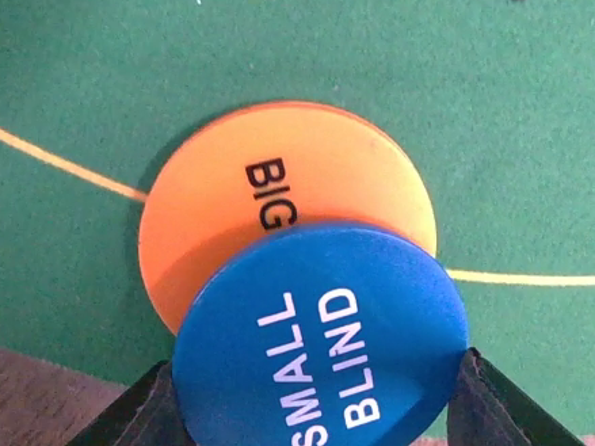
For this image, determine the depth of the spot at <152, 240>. roughly 3.4 in
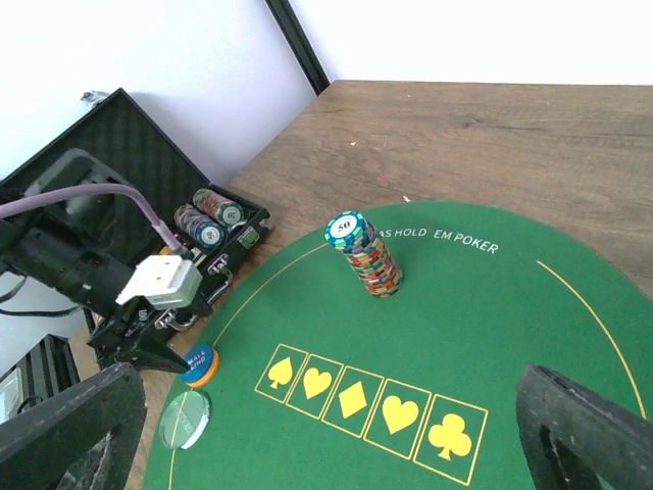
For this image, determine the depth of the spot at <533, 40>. roughly 19.2 in
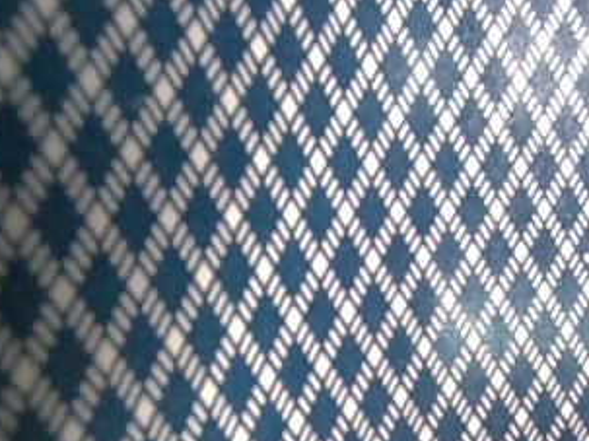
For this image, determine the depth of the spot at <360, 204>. roughly 1.7 in
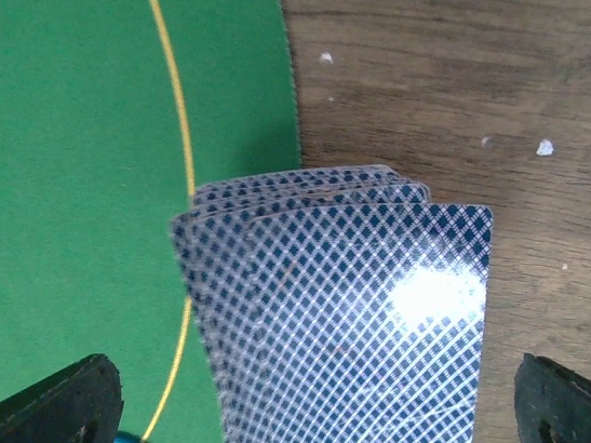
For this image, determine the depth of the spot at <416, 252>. roughly 4.2 in
